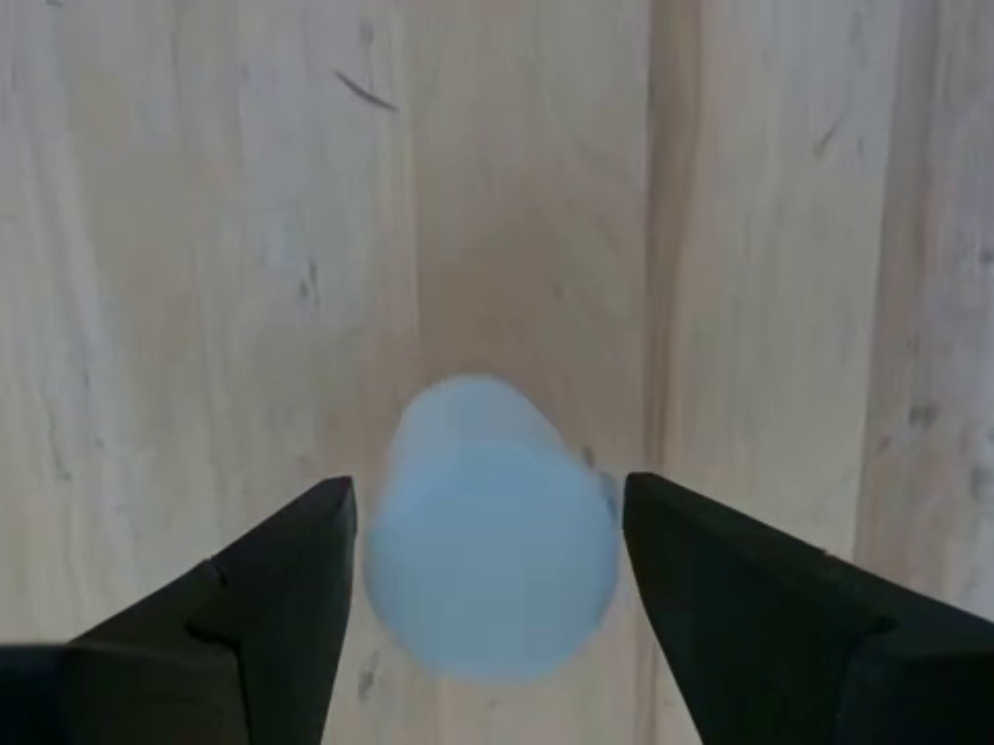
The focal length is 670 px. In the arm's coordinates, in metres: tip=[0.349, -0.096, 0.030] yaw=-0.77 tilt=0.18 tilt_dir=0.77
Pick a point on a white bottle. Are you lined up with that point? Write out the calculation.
White bottle: at (485, 557)
Going straight down, the gripper lands at: (491, 497)
Gap right in the image ≈ -0.003 m
Gap up in the image ≈ 0.001 m
Image right, in the arm's axes = (cos(yaw), sin(yaw)) = (cos(-0.77), sin(-0.77)) = (0.718, -0.696)
Image up, in the arm's axes = (-sin(yaw), cos(yaw)) = (0.696, 0.718)
Move = gap right * image right + gap up * image up = -0.003 * (0.718, -0.696) + 0.001 * (0.696, 0.718) = (-0.001, 0.003) m
New position = tip + move = (0.349, -0.096) + (-0.001, 0.003) = (0.348, -0.093) m
Distance to move = sqrt((-0.001)^2 + 0.003^2) = 0.003 m
Lined up (within 0.02 m)? 0.003 < 0.02, so yes
